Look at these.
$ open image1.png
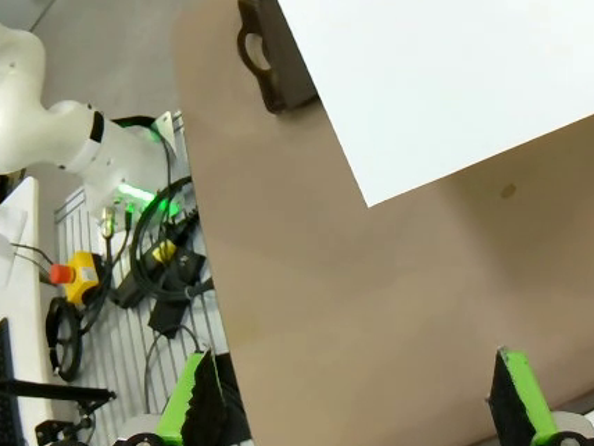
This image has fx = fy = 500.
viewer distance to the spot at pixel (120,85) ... 253.0 cm
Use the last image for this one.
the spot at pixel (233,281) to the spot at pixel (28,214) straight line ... 76.7 cm
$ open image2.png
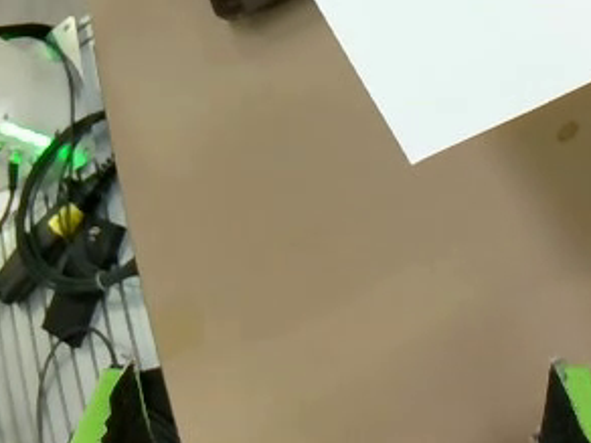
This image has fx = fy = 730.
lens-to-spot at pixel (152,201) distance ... 62.4 cm
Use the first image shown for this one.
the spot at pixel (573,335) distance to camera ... 38.6 cm
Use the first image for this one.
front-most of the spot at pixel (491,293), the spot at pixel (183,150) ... the spot at pixel (491,293)
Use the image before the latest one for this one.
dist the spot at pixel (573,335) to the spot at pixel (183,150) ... 74.8 cm
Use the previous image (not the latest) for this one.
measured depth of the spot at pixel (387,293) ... 49.4 cm
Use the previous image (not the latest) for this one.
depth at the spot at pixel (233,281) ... 60.0 cm
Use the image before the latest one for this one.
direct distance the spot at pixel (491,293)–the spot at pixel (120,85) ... 251.6 cm
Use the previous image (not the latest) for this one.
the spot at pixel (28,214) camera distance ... 109.8 cm
